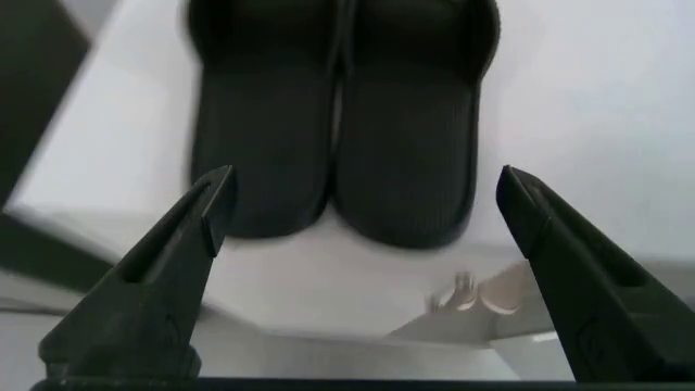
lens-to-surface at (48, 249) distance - 21.7 cm.
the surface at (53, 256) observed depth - 21.5 cm.
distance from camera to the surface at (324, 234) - 21.9 cm.
